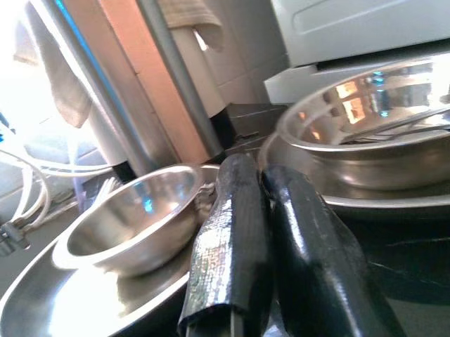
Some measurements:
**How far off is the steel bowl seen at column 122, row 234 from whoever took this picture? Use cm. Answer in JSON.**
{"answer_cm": 23.7}

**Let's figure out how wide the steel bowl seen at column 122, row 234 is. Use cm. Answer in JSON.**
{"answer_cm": 9.3}

